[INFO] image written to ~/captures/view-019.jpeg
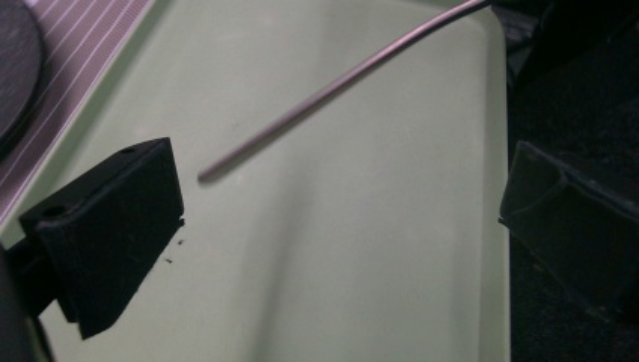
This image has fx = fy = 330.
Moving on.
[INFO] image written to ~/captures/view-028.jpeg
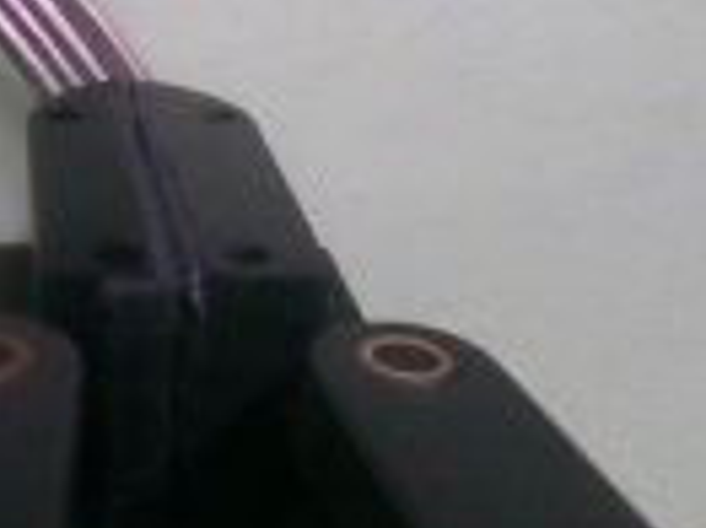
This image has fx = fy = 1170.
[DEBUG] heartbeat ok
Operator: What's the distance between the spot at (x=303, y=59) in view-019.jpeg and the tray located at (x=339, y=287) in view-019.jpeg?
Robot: 16.3 cm or so.
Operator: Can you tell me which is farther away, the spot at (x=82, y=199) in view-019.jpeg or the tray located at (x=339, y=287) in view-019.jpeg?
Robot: The tray located at (x=339, y=287) in view-019.jpeg is further.
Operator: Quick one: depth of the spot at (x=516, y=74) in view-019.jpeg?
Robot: It's 25.5 cm away.
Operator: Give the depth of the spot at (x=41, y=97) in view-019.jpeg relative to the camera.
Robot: Roughly 21.4 cm.
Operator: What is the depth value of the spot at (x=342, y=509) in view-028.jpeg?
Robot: It's 7.7 cm away.
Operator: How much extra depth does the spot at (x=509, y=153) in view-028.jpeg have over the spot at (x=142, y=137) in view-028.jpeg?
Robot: Depth difference is 4.6 cm.
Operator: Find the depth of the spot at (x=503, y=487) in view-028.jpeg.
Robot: The spot at (x=503, y=487) in view-028.jpeg sits about 7.2 cm away.
